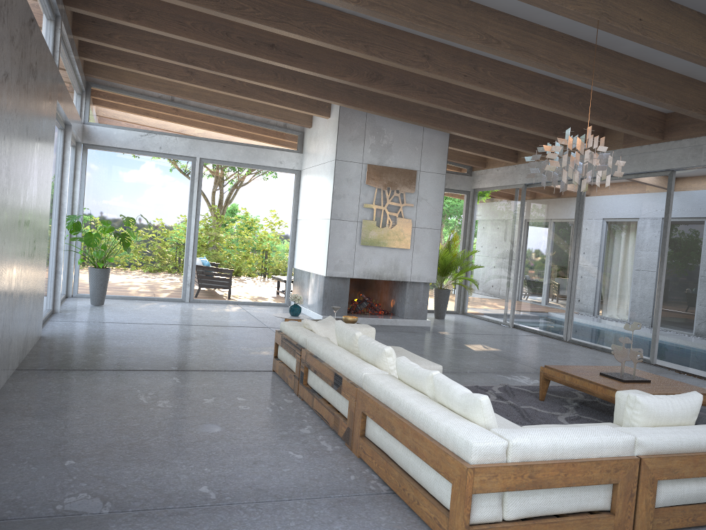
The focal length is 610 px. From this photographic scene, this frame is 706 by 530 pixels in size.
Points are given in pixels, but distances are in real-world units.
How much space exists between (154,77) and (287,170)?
2896 millimetres

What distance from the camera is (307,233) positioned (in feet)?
36.9

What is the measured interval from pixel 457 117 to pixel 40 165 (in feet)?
21.0

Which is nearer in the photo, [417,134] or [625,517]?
[625,517]

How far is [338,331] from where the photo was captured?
5.03 metres

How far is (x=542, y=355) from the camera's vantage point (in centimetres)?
865

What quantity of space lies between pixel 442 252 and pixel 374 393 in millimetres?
9642

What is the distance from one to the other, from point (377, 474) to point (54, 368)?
346 cm

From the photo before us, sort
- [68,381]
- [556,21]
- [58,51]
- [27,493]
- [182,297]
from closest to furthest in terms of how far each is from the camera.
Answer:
[27,493], [68,381], [556,21], [58,51], [182,297]

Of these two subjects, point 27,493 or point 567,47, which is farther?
point 567,47

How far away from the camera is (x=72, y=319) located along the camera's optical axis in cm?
827

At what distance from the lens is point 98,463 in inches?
136

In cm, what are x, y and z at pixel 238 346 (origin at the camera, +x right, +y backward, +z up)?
(-139, -738, -98)

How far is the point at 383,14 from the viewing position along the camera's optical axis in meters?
5.74

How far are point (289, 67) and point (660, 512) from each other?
657 cm

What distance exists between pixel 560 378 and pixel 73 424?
4033 mm

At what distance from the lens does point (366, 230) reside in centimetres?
1020

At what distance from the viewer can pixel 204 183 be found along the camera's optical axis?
11.4 m

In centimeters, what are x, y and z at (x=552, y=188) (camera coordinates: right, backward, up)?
(357, -1094, 138)

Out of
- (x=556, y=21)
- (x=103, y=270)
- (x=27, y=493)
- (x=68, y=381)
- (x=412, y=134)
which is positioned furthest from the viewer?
(x=412, y=134)

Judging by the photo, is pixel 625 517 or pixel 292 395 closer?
pixel 625 517

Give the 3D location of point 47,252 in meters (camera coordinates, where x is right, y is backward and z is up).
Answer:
(-4.02, -8.07, 0.16)

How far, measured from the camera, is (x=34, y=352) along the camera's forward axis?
241 inches
